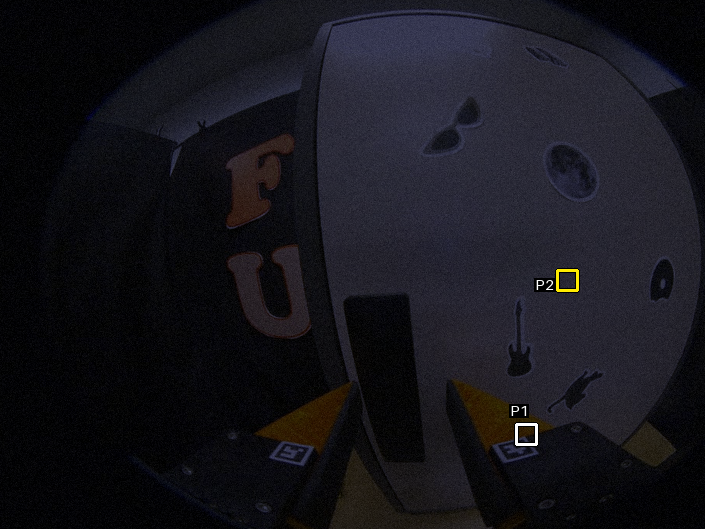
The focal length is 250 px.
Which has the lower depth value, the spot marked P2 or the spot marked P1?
the spot marked P1
